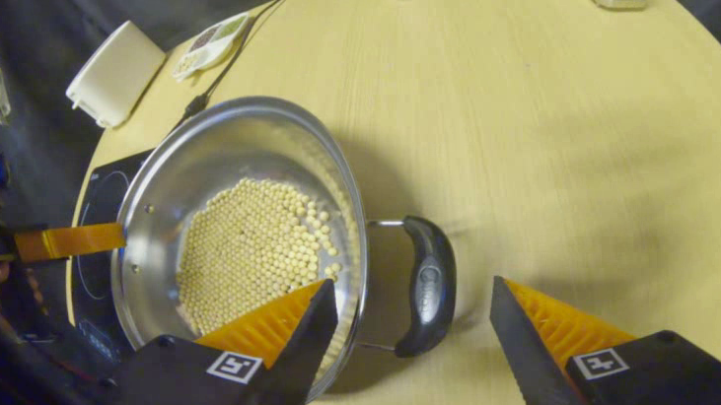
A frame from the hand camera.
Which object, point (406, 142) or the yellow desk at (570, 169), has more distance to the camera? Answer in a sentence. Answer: Of the two, point (406, 142) and the yellow desk at (570, 169), the farther is point (406, 142).
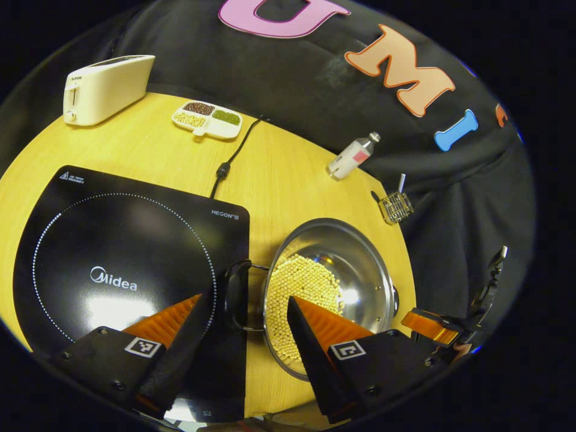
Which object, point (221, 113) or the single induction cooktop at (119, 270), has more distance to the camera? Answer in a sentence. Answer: Of the two, point (221, 113) and the single induction cooktop at (119, 270), the farther is point (221, 113).
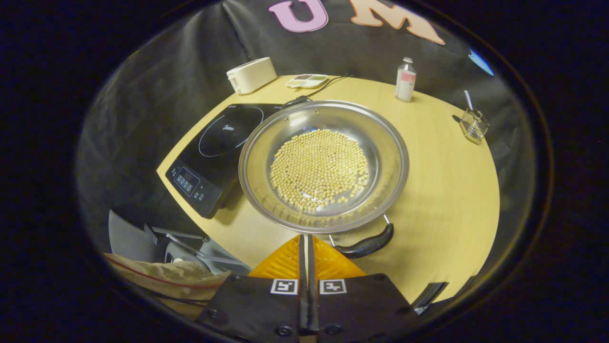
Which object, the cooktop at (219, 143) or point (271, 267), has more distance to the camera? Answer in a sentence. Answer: Of the two, the cooktop at (219, 143) and point (271, 267), the farther is the cooktop at (219, 143).
